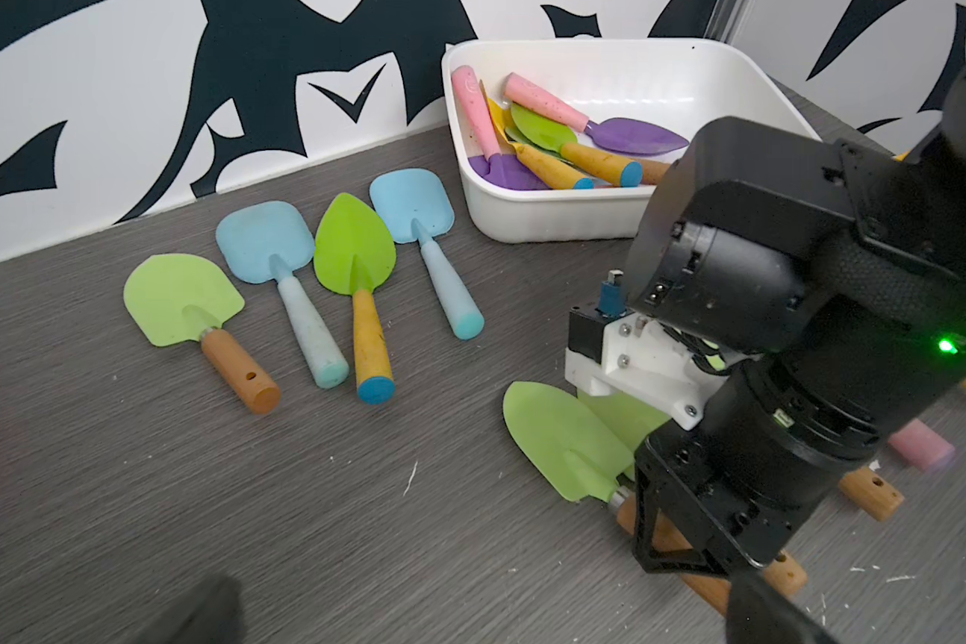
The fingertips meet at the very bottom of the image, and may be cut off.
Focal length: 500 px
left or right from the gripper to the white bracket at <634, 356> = right
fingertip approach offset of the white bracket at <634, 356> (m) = 0.179
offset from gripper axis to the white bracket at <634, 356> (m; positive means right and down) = (0.091, 0.054)
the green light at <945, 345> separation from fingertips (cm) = 16.6
